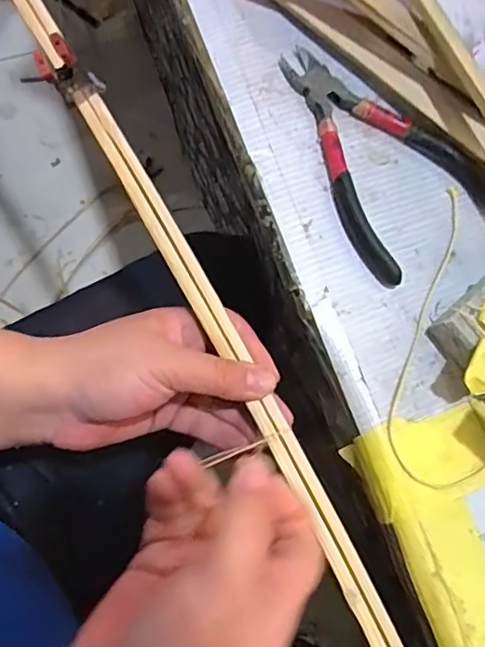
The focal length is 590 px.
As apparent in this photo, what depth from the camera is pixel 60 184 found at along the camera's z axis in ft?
3.591

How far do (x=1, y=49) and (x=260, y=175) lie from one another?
1.044 metres

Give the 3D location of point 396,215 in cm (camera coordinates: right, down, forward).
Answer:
(9.1, -6.4, 34.6)

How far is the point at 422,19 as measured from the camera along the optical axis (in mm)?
323

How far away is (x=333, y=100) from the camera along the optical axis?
0.350m

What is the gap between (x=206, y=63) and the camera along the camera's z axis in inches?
14.01

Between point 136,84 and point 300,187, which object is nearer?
point 300,187

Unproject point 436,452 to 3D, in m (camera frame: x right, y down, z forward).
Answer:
(0.106, 0.071, 0.322)

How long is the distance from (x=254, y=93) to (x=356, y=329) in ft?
0.507

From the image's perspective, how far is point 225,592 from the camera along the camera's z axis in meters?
0.212

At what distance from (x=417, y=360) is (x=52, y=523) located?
0.905ft

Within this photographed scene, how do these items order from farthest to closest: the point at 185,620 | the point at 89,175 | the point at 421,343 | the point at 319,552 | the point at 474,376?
the point at 89,175
the point at 421,343
the point at 474,376
the point at 319,552
the point at 185,620

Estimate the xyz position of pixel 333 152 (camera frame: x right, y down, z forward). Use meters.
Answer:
(0.053, -0.100, 0.339)

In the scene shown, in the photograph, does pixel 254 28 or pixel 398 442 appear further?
pixel 254 28

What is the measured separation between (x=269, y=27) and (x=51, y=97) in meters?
0.880

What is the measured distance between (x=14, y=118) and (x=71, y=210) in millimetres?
226

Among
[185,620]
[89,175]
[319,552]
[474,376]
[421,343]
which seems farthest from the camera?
[89,175]

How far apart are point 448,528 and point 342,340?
0.375ft

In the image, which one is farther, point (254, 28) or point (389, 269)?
point (254, 28)

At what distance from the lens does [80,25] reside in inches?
44.89

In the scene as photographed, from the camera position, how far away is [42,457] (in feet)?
1.367

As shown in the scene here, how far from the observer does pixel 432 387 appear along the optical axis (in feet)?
1.077

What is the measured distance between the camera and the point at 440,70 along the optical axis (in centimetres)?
33.7
